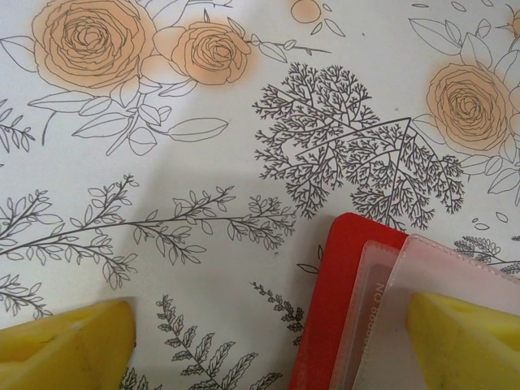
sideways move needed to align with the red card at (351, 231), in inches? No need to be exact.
Roughly 1 inch right for the red card at (351, 231).
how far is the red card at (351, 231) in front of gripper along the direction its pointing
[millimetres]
The red card at (351, 231): 18 millimetres.
